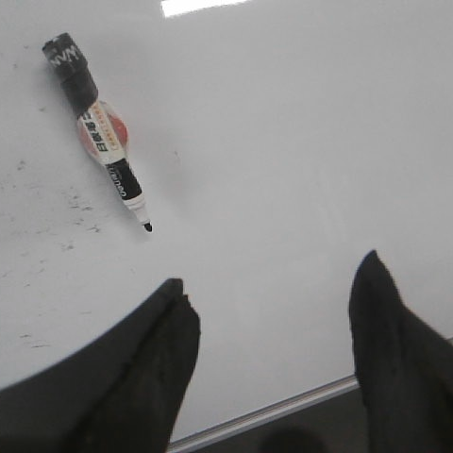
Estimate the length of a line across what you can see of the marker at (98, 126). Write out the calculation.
Physical size: about 11.5 cm
Edge pixels: (48, 41), (145, 204)
Apparent size = sqrt((145 - 48)^2 + (204 - 41)^2) = 190 px
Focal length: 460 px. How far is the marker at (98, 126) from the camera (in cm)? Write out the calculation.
Distance = focal length * physical size / apparent size = 460 * 11.5 / 190 = 27.8 cm
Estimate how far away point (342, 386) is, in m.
0.454
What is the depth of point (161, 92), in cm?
32.0
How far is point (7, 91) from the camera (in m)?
0.296
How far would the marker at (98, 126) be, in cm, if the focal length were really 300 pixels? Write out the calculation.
Distance = focal length * physical size / apparent size = 300 * 11.5 / 190 = 18.2 cm
